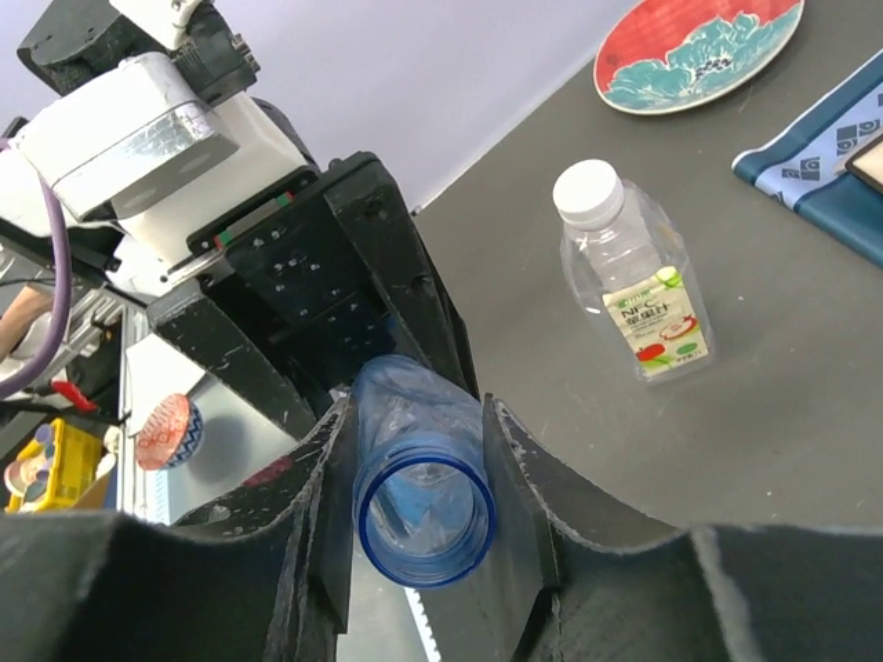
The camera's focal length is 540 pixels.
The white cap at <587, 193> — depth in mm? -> ~323 millimetres
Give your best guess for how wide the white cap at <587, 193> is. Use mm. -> ~38 millimetres
